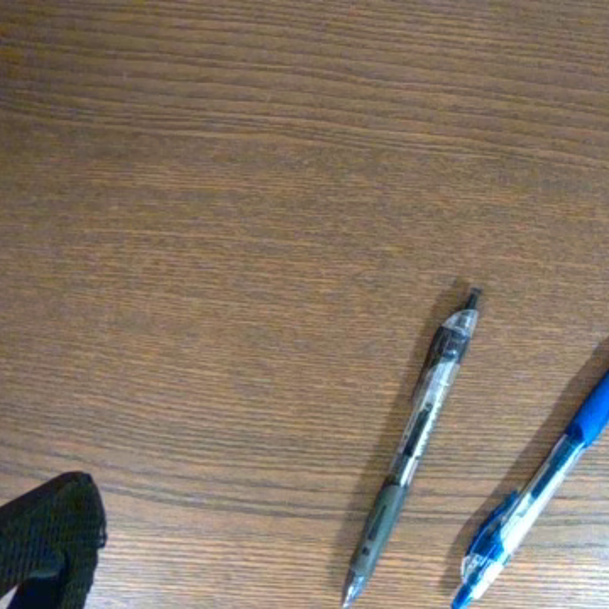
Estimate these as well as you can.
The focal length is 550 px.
Turning the picture 90 degrees anticlockwise into portrait, which half would hold the grey pen at x=452, y=337, the top or bottom? -> Top
Want the grey pen at x=452, y=337 closer to the image centre? Push it from which side, left or right? -> Right
Suppose the image is a map with north at the top. Is the grey pen at x=452, y=337 north of the blue pen at x=504, y=526? -> Yes
To bring the blue pen at x=504, y=526 within the gripper's grasp, should the gripper travel toward the camera image's right side? -> Yes
